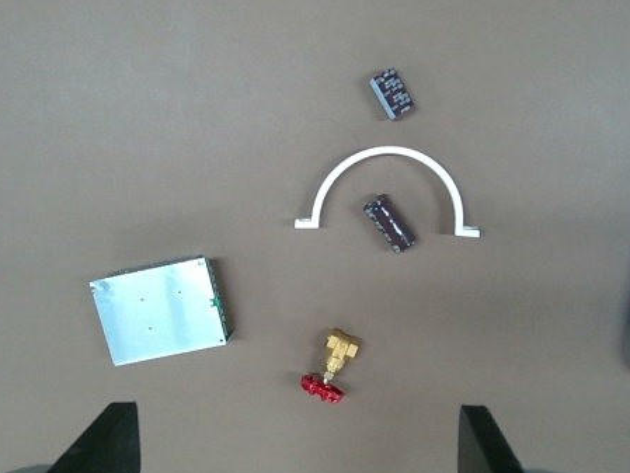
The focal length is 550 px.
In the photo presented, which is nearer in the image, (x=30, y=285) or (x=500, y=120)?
(x=500, y=120)

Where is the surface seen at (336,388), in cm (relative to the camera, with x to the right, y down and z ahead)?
(2.4, 17.0, 61.1)

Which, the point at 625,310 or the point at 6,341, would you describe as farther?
the point at 6,341

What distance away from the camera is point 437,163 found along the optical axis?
0.57 meters

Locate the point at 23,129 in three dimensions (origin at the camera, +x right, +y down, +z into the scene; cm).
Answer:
(-32.1, -11.8, 60.5)

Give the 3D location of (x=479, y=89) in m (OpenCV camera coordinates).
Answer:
(0.176, -0.158, 0.573)

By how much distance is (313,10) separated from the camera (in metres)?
0.57

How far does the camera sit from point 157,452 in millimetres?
662

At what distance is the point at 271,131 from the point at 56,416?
16.79 inches

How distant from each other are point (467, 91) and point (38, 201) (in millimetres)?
490

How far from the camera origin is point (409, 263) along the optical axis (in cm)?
60.9

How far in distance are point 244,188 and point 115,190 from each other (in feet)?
0.47

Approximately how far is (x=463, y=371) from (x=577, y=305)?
0.15m

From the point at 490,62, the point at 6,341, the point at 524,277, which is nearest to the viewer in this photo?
the point at 490,62

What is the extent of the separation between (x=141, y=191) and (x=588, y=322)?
0.53 meters

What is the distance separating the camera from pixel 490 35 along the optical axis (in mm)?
564

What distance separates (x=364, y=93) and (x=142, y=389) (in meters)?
0.43

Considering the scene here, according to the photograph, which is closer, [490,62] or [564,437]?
[490,62]

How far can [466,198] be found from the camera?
0.59 metres

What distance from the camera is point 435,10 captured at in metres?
0.56

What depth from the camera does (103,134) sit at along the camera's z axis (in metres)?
0.60

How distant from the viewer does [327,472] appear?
0.66 meters

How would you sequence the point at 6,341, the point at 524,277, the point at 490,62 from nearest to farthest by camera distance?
the point at 490,62
the point at 524,277
the point at 6,341
